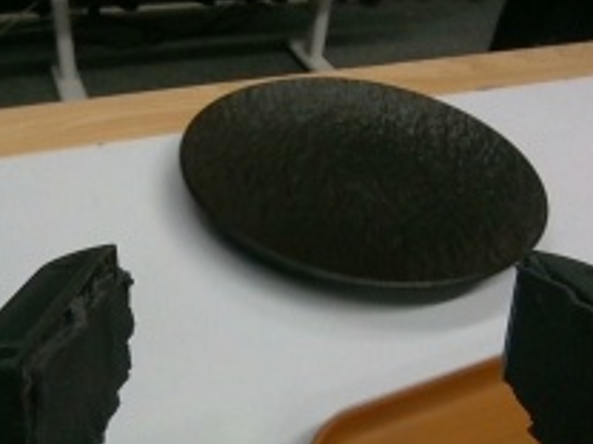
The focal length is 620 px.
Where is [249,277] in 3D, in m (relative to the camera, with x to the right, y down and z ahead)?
(-0.024, 0.028, 0.308)

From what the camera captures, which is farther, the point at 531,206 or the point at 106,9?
the point at 106,9

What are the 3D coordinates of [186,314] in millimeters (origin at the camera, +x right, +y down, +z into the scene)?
(-51, 43, 282)

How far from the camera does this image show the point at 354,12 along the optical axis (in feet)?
7.77

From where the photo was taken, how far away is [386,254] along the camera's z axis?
31.4cm

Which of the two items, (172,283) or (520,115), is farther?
(520,115)

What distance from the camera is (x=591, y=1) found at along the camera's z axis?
1.45 m

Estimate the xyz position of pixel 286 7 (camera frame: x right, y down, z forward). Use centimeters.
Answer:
(-4.1, -77.9, 232.3)

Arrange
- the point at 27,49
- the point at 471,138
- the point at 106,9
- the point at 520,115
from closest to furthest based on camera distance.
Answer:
the point at 471,138 → the point at 520,115 → the point at 27,49 → the point at 106,9

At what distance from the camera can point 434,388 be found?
0.828ft

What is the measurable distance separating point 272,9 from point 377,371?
7.106ft

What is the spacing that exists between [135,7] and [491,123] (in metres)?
1.85

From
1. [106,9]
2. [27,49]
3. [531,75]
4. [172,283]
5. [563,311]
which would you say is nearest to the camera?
[563,311]

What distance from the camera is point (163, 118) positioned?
1.498ft

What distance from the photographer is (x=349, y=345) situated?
0.28 meters

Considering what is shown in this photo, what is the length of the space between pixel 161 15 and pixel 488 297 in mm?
2022

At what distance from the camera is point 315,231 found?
1.057ft

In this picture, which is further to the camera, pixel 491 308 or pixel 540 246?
pixel 540 246

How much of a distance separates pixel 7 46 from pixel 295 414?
195.4cm

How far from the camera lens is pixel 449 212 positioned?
354 mm

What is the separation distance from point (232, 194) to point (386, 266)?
0.09 metres

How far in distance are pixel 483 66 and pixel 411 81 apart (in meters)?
0.09

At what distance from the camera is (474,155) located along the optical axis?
39.6cm
